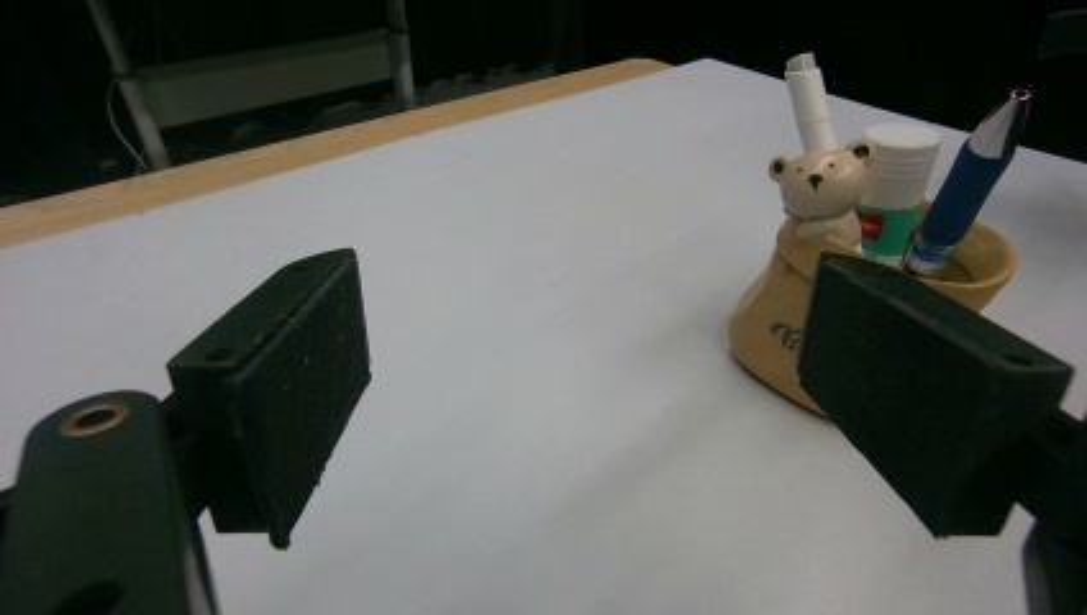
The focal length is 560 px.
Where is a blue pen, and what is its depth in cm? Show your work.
Pixel: (965, 180)
Opposite edges: (950, 169), (987, 192)
Apparent size = √((987 − 950)² + (192 − 169)²) = 44 px
True size ≈ 1.1 cm
Depth = focal length × true size ÷ apparent size = 560 × 1.1 ÷ 44 = 14.0 cm
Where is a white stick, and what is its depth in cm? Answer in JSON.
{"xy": [811, 103], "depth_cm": 21.8}
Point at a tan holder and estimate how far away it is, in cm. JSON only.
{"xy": [783, 319], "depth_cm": 22.4}
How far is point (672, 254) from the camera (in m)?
0.33
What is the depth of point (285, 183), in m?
0.38
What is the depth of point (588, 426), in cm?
22.8
